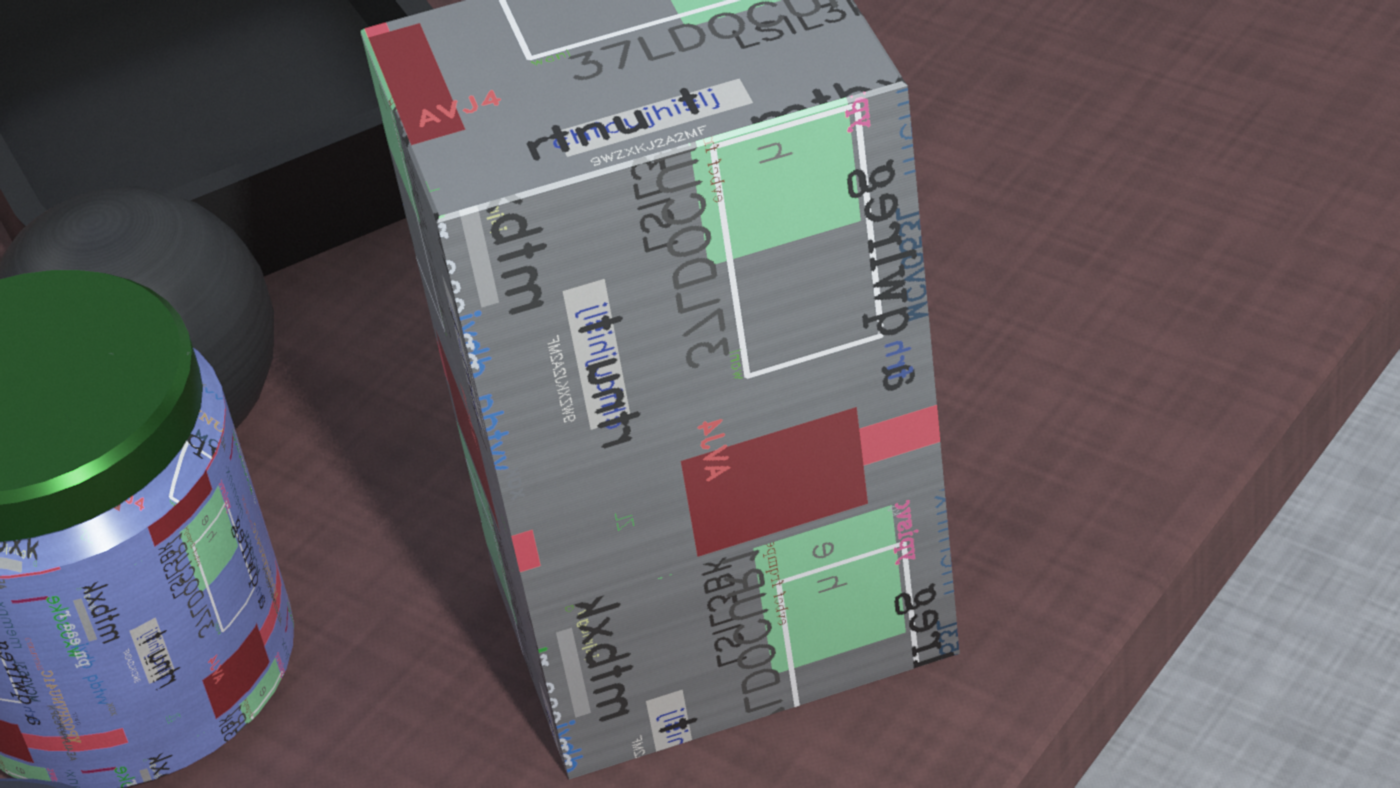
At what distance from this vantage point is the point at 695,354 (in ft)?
1.988

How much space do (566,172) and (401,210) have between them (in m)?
0.272

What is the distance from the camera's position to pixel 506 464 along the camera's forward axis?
2.000ft

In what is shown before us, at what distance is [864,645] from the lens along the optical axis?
2.228ft

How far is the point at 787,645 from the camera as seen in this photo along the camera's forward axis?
67.1 centimetres

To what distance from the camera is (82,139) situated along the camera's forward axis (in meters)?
0.879

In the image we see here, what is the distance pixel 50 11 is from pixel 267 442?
218 mm

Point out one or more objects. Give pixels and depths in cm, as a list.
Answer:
- box (680, 348): 60.4 cm

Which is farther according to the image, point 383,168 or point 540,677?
point 383,168

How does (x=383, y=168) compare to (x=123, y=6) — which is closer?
(x=383, y=168)

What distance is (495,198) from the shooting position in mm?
566

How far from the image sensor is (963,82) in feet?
2.795

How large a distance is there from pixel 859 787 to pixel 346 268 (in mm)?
242

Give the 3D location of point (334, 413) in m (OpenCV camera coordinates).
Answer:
(-0.097, 0.005, 0.781)

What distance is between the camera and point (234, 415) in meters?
0.747

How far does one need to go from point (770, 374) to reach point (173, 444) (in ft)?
0.441

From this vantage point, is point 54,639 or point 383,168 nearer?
point 54,639

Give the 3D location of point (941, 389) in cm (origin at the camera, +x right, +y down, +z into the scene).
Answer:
(6.2, -0.1, 75.9)
